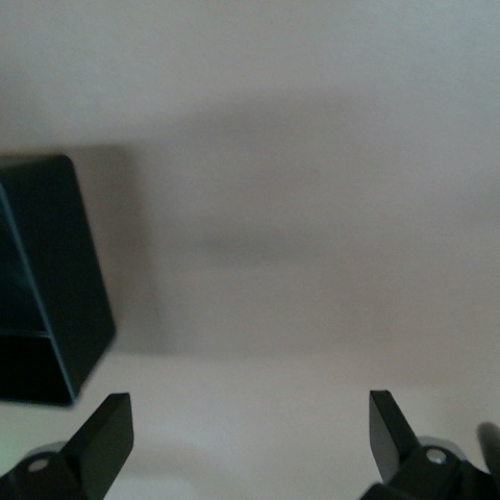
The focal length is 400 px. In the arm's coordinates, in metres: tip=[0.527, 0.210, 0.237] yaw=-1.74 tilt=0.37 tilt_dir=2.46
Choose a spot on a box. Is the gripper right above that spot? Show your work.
Box: pixel (14, 280)
Where the gripper would land: (309, 210)
Offset right in the image ≈ -0.317 m
Offset up in the image ≈ -0.085 m
Image right, in the arm's axes = (cos(yaw), sin(yaw)) = (cos(-1.74), sin(-1.74)) = (-0.168, -0.986)
Image up, in the arm's axes = (-sin(yaw), cos(yaw)) = (0.986, -0.168)
Move = offset right × image right + offset up × image up = -0.317 × (-0.168, -0.986) + (-0.085) × (0.986, -0.168) = (-0.031, 0.327) m
Target = tip + move = (0.527, 0.210) + (-0.031, 0.327) = (0.496, 0.537) m
Distance to move = √((-0.031)² + 0.327²) = 0.328 m
Lined up (within 0.02 m)? 0.328 ≥ 0.02, so no
